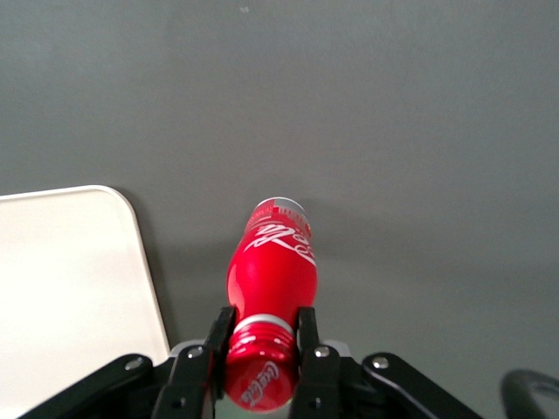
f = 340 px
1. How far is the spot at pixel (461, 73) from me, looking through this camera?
Looks like 11.0in.
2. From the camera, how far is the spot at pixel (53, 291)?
The camera is 13.9in from the spot at pixel (53, 291).
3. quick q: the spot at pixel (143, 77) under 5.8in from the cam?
Nope
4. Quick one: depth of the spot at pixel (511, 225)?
12.2in.
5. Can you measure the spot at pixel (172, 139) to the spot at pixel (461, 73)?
My estimate is 10.1in.
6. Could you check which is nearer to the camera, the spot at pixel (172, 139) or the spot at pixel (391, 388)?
The spot at pixel (391, 388) is the nearer one.
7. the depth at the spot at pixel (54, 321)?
Estimated at 14.3in.
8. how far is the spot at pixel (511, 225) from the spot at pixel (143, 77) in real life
It comes to 14.2in.
